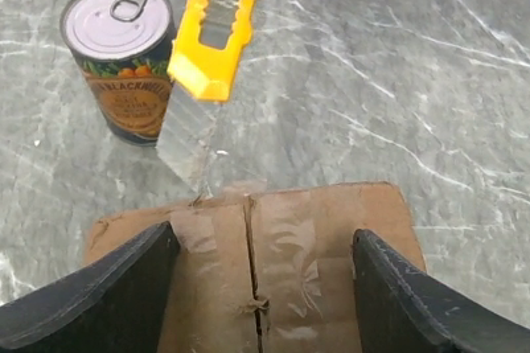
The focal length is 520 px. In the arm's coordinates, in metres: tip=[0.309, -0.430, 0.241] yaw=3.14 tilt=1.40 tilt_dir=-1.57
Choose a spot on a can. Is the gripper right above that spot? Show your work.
Can: pixel (116, 24)
Spot straight below the gripper: (261, 248)
Gap right in the picture ≈ -0.108 m
Gap up in the picture ≈ 0.202 m
Picture right, in the arm's axes = (cos(yaw), sin(yaw)) = (cos(3.14), sin(3.14)) = (-1.000, 0.002)
Picture up, in the arm's axes = (-sin(yaw), cos(yaw)) = (-0.002, -1.000)
Move = gap right × picture right + gap up × picture up = -0.108 × (-1.000, 0.002) + 0.202 × (-0.002, -1.000) = (0.108, -0.202) m
New position = tip + move = (0.309, -0.430) + (0.108, -0.202) = (0.417, -0.632) m
Distance to move = √(0.108² + (-0.202)²) = 0.229 m
Lined up (within 0.02 m)? 0.229 ≥ 0.02, so no
